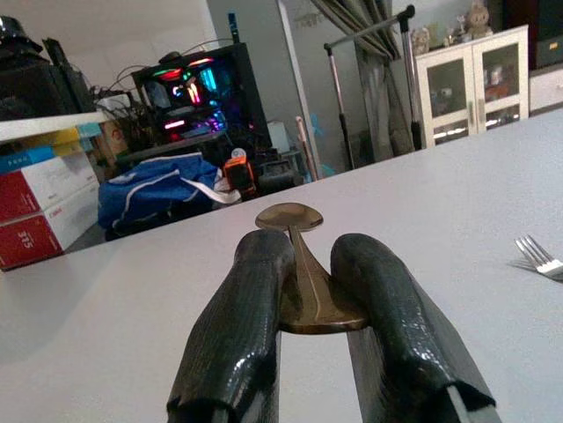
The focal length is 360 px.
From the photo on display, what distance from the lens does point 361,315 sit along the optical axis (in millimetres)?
72

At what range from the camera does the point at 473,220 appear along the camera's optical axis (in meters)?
0.46

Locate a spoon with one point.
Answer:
(295, 242)

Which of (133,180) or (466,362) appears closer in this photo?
(466,362)

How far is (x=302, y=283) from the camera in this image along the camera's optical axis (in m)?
0.09

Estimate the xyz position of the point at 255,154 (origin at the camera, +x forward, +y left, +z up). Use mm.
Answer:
(1147, 94, 181)

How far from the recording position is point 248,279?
73mm

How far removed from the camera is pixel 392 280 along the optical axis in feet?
0.24

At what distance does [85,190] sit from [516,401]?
106.2 cm

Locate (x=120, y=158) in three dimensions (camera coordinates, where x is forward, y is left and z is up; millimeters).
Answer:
(1182, 543, 176)

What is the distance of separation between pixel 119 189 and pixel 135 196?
0.06 metres

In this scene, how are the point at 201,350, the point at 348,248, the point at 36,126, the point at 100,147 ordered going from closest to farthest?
the point at 201,350 → the point at 348,248 → the point at 36,126 → the point at 100,147

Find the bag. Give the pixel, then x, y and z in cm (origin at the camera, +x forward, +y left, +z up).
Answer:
(159, 189), at (84.8, 29.7, 5.3)

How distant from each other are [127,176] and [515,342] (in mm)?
852

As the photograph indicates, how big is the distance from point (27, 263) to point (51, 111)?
0.41 meters

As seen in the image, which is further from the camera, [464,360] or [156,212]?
[156,212]

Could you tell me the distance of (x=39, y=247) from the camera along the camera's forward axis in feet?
2.66

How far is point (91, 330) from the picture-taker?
0.45 metres

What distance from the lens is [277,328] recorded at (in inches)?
2.58
